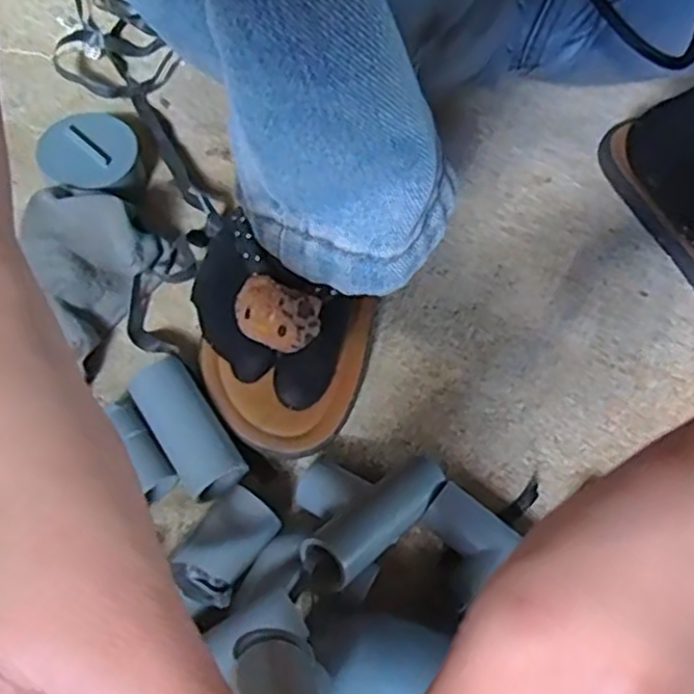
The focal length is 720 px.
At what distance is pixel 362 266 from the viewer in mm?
227

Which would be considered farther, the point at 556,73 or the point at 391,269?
the point at 556,73

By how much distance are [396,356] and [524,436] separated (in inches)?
3.53

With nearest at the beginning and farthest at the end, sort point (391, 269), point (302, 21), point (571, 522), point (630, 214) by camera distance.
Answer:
1. point (571, 522)
2. point (302, 21)
3. point (391, 269)
4. point (630, 214)

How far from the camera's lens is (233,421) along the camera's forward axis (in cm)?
39.8

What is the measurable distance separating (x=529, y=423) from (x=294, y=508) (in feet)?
0.487

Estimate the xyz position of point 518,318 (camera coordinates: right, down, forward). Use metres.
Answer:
(0.110, -0.018, 0.464)

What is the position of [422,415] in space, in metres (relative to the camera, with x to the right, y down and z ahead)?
(0.045, 0.040, 0.427)

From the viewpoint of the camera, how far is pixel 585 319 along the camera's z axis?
46.8 centimetres

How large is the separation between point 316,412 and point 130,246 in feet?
0.479

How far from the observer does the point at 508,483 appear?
1.354ft

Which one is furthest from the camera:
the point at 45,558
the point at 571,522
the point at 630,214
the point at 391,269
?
the point at 630,214

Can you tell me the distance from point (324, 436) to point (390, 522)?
0.065 meters

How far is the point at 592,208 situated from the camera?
0.512m

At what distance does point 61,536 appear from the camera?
0.107m

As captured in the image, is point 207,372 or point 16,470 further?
point 207,372

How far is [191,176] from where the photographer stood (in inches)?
19.07

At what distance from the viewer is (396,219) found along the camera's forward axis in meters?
0.212

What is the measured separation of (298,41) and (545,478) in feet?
1.061

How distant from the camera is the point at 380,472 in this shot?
0.410 meters

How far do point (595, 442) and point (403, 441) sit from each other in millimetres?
115

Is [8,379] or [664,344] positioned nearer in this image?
[8,379]

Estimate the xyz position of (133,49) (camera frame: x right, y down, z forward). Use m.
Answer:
(-0.160, -0.223, 0.541)
